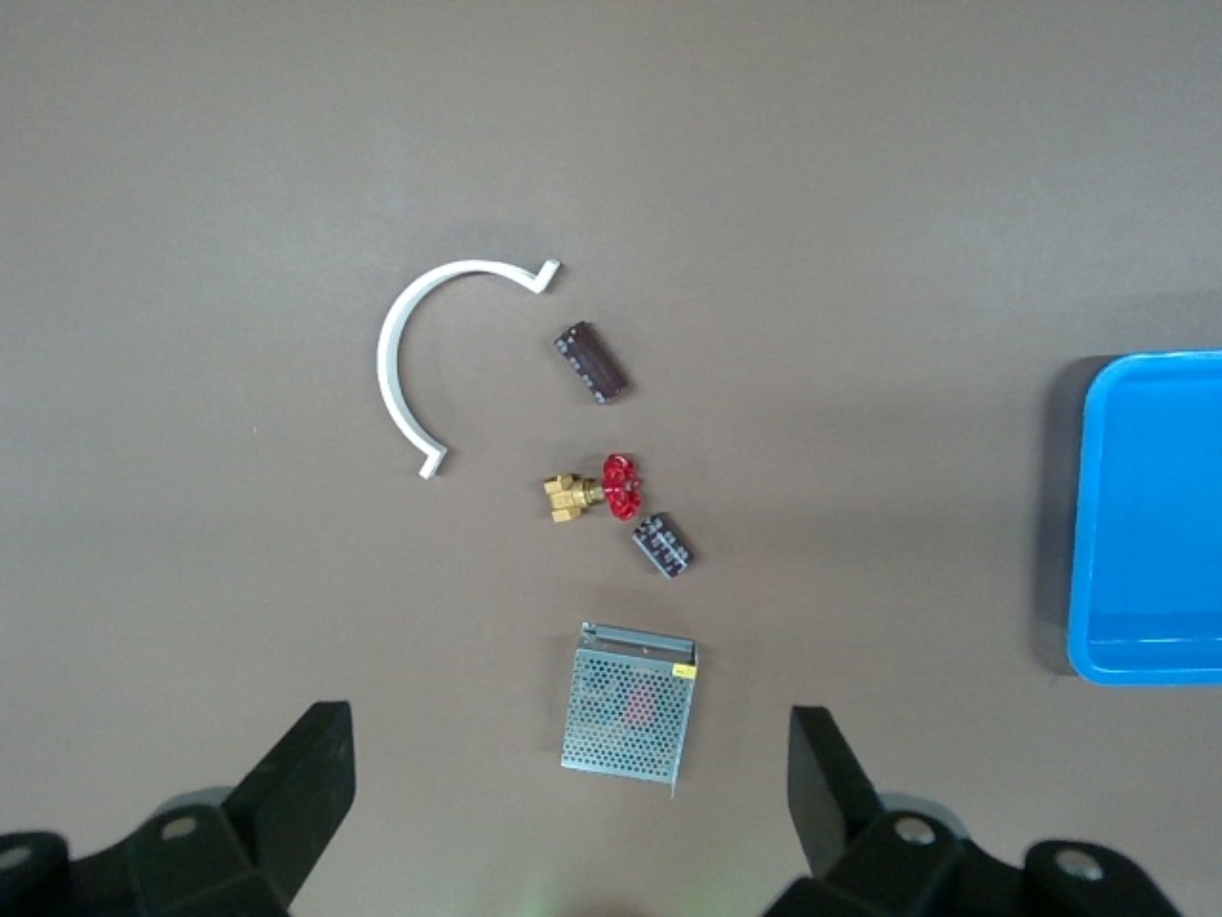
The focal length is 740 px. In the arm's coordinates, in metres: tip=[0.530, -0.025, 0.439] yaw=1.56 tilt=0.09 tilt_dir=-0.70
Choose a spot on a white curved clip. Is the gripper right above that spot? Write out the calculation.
White curved clip: at (537, 281)
Spot straight below the gripper: (635, 457)
Gap right in the picture ≈ -0.072 m
Gap up in the picture ≈ 0.139 m
Picture right, in the arm's axes = (cos(yaw), sin(yaw)) = (cos(1.56), sin(1.56)) = (0.011, 1.000)
Picture up, in the arm's axes = (-sin(yaw), cos(yaw)) = (-1.000, 0.011)
Move = gap right × picture right + gap up × picture up = -0.072 × (0.011, 1.000) + 0.139 × (-1.000, 0.011) = (-0.140, -0.070) m
Target = tip + move = (0.530, -0.025) + (-0.140, -0.070) = (0.390, -0.095) m
Distance to move = √((-0.140)² + (-0.070)²) = 0.157 m
Lined up (within 0.02 m)? 0.157 ≥ 0.02, so no
